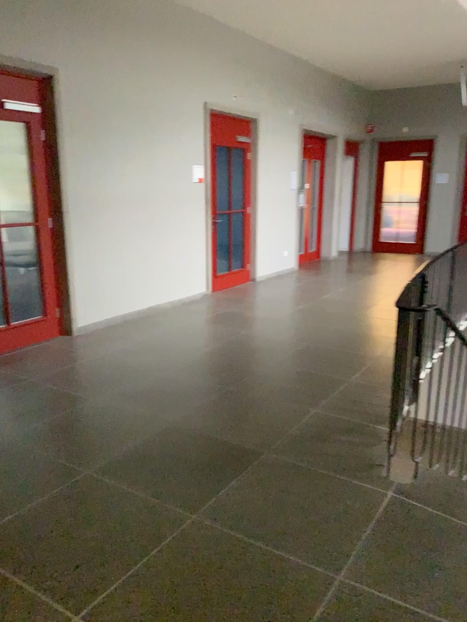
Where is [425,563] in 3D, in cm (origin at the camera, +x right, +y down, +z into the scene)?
(76, 102, 204)

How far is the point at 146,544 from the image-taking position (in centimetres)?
213

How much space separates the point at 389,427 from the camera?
281 centimetres

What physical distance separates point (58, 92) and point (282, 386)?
3.31 m

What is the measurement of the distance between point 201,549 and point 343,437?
1266 mm

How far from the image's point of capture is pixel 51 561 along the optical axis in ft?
6.67

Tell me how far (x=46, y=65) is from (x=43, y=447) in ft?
11.0

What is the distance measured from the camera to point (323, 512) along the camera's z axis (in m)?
2.36

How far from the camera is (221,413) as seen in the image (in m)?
3.40

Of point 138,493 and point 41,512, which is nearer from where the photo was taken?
point 41,512

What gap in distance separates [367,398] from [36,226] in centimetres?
323

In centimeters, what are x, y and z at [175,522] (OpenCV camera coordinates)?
(-25, 96, 227)

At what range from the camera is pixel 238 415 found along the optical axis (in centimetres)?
337

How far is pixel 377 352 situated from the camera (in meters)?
4.66

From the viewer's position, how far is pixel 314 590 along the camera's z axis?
1897 millimetres

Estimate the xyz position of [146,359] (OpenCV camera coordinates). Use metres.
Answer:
(-0.74, 0.47, 4.41)

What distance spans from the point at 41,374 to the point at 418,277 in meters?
2.87

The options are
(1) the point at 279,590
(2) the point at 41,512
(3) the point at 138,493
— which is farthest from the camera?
(3) the point at 138,493

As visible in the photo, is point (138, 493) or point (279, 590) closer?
point (279, 590)

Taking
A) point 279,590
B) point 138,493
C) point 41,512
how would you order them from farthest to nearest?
point 138,493, point 41,512, point 279,590

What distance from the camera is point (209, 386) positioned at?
12.6 ft

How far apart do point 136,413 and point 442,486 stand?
1867 millimetres
